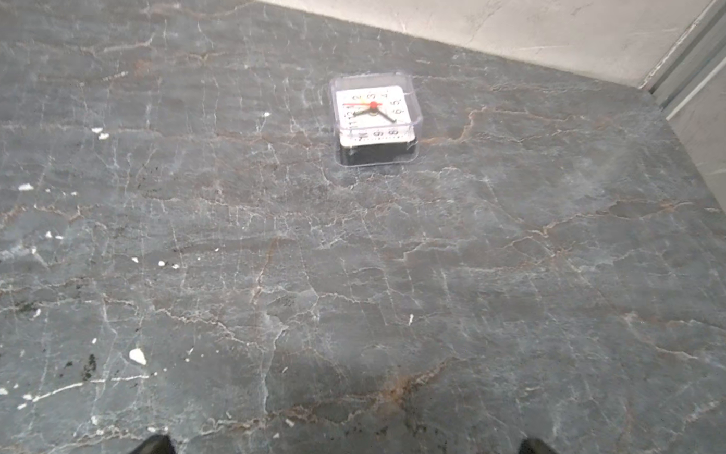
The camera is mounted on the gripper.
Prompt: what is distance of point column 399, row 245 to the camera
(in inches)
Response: Estimated at 8.7 inches.

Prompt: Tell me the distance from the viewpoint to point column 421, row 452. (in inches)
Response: 6.1 inches, roughly.

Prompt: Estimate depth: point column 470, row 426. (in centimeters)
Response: Depth: 16.6 centimeters.

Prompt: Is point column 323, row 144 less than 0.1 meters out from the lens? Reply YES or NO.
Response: NO.

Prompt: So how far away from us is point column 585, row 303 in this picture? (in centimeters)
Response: The camera is 22.4 centimeters from point column 585, row 303.

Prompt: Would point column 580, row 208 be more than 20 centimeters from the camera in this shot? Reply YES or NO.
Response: YES.

